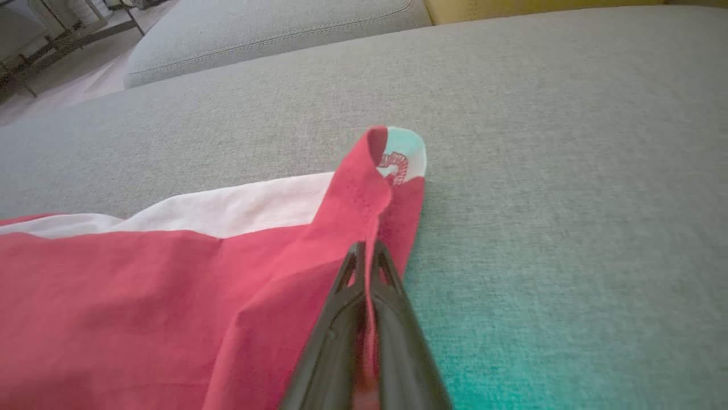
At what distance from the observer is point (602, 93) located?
0.545 feet

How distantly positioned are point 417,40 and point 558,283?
0.774 feet

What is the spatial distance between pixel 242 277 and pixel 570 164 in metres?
0.165

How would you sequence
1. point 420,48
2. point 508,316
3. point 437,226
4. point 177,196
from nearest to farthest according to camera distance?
point 508,316, point 437,226, point 177,196, point 420,48

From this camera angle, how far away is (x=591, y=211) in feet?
0.399

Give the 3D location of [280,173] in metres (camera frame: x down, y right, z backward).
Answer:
(-0.031, -0.048, -0.161)

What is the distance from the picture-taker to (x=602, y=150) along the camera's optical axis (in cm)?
14.0

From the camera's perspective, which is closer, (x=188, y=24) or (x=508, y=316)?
(x=508, y=316)

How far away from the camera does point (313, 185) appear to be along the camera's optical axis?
0.143 metres

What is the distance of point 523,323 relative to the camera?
0.336 ft

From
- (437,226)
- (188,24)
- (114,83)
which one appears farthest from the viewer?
(114,83)

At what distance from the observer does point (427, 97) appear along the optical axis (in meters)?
0.183

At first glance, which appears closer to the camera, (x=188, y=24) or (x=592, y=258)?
(x=592, y=258)

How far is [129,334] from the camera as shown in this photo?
0.108m

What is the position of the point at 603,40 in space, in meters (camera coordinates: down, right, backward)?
(-0.146, 0.186, -0.208)

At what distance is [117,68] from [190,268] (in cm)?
208.8

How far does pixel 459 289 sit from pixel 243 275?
3.59 inches

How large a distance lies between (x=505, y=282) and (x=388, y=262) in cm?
5.5

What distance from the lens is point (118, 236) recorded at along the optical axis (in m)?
0.137

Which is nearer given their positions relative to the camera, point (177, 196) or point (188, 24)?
point (177, 196)

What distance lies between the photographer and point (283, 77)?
237 millimetres

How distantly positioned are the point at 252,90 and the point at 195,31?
366 millimetres

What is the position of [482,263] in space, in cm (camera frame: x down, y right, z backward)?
(1.5, 4.9, -11.6)
